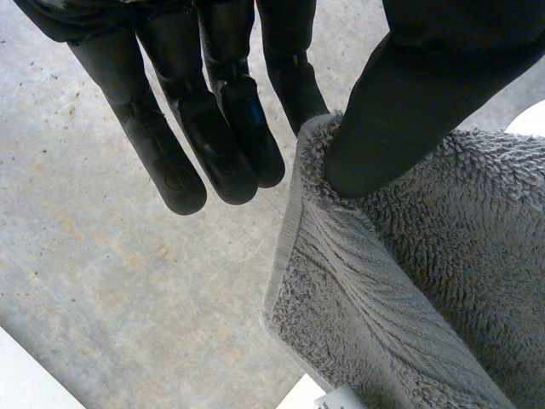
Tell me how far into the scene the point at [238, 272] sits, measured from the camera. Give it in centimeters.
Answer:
74.2 centimeters
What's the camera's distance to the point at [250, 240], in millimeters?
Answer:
755 millimeters
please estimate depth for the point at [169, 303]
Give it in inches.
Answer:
28.1 inches
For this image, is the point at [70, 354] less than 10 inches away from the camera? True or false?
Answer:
False
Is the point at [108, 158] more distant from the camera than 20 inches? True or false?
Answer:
True
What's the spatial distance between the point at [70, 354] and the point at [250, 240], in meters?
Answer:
0.435 meters
